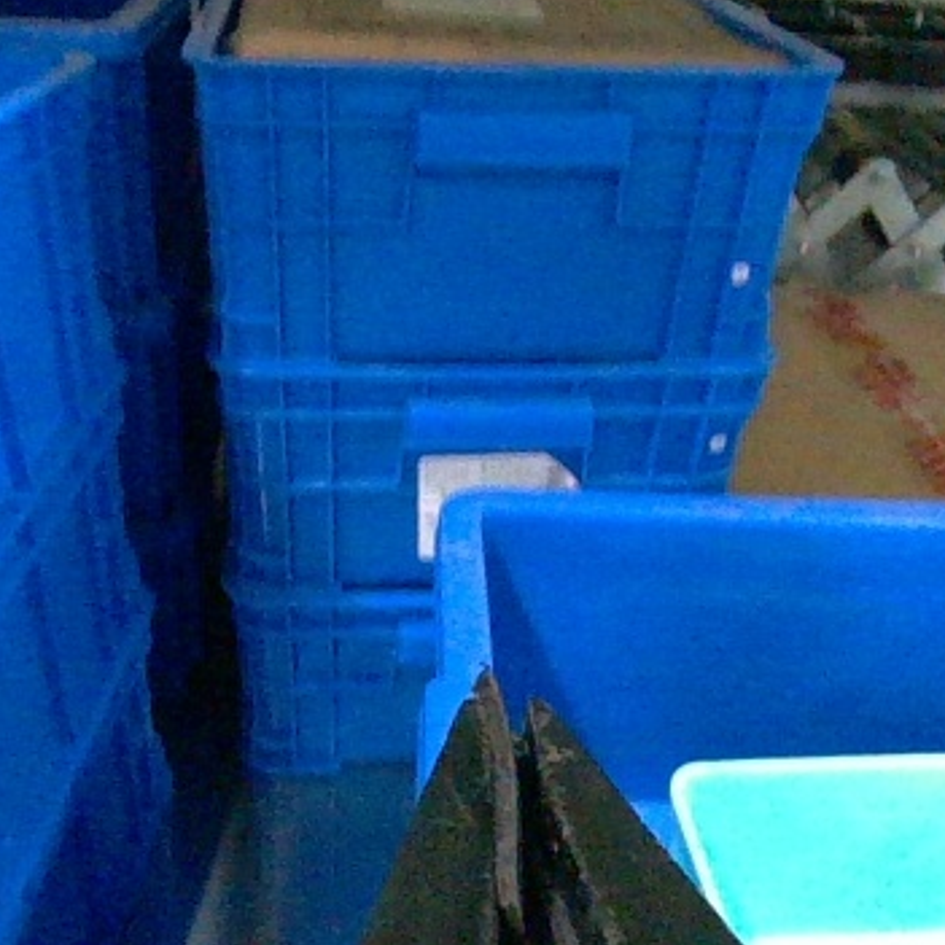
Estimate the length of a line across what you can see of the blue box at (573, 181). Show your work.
True span ≈ 29.7 cm
Endpoints: (206, 156), (789, 197)
Span in the image = √((789 − 206)² + (197 − 156)²) = 584 px
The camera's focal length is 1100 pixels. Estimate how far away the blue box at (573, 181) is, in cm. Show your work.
Depth = focal length × true span / span in the image = 1100 × 29.7 / 584 = 55.9 cm
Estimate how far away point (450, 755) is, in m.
0.09
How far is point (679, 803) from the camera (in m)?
0.39
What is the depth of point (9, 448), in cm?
44.5
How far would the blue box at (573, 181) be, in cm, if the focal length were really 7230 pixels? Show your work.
Depth = focal length × true span / span in the image = 7230 × 29.7 / 584 = 367.7 cm
